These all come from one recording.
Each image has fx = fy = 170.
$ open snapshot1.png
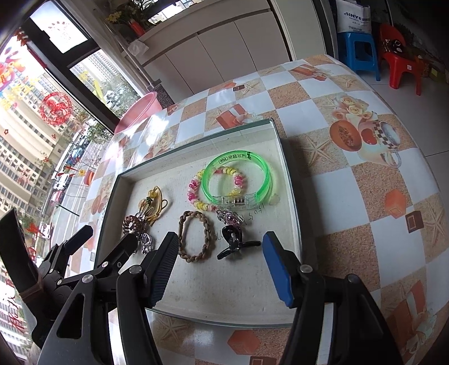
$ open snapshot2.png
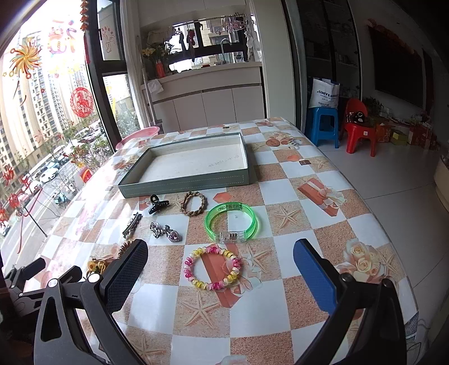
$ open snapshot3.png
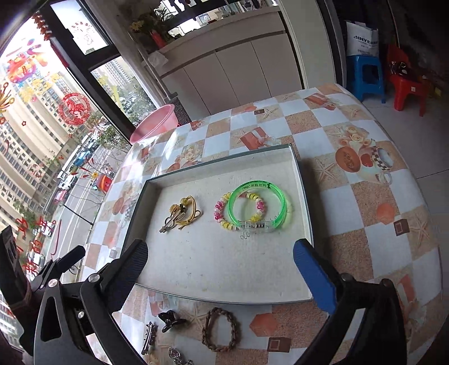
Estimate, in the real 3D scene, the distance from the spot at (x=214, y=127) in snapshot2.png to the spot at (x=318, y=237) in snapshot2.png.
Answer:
58 centimeters
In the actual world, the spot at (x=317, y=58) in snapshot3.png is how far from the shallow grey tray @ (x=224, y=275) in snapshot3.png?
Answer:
140 centimeters
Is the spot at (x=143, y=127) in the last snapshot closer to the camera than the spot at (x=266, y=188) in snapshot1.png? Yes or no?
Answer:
no
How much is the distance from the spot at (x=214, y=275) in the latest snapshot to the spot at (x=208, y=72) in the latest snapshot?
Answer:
142 centimeters
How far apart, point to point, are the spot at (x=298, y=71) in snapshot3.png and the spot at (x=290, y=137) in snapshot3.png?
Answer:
124 centimeters
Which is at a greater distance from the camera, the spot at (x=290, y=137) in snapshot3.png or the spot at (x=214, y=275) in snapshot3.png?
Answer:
the spot at (x=290, y=137) in snapshot3.png
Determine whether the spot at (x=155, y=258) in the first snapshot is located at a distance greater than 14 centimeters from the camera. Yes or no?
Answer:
no
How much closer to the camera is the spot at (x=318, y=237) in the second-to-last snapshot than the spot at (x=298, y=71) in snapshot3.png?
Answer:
82 centimeters
